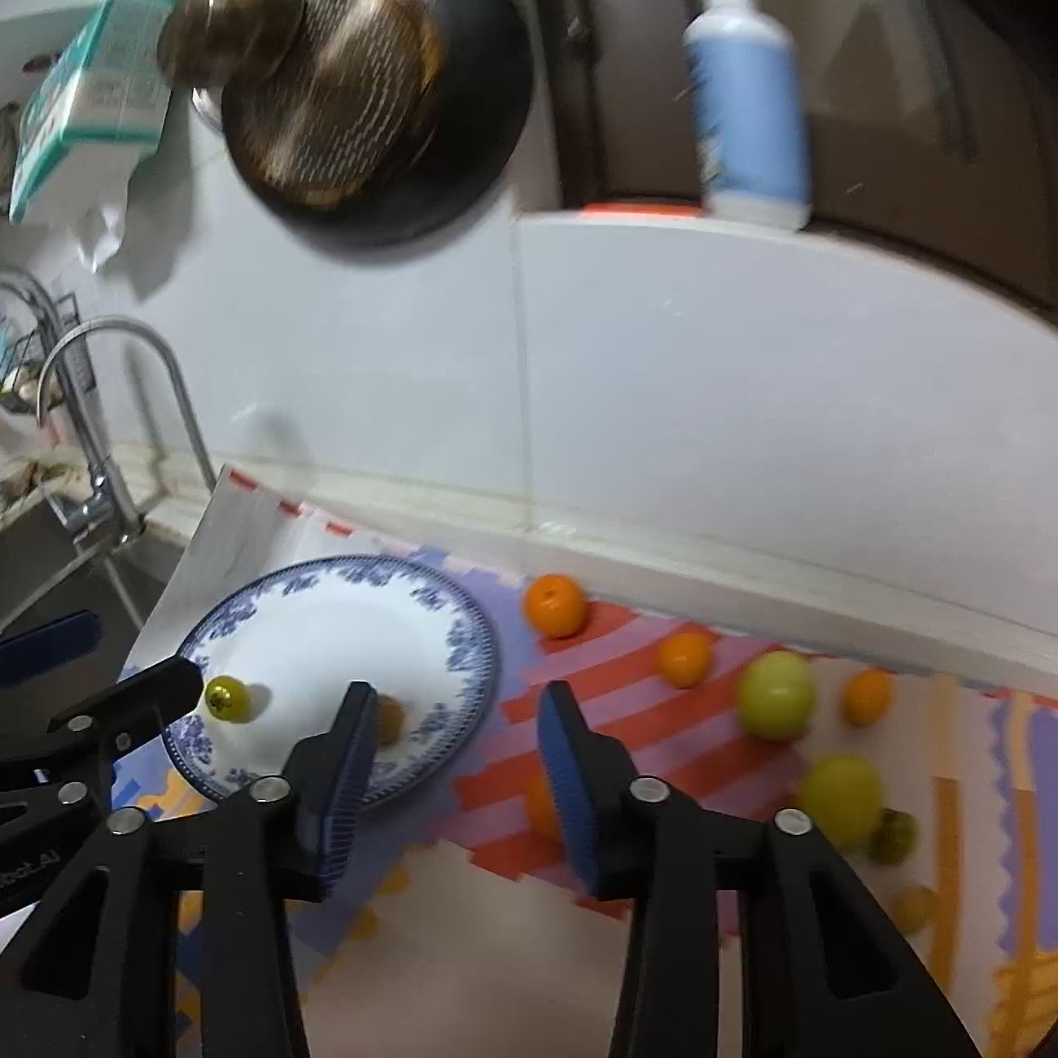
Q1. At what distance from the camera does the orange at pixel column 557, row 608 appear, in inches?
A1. 11.9 inches

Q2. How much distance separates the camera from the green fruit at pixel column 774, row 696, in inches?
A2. 8.6 inches

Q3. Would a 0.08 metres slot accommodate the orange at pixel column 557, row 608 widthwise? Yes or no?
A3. yes

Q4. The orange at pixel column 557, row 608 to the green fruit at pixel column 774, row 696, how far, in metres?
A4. 0.140 metres

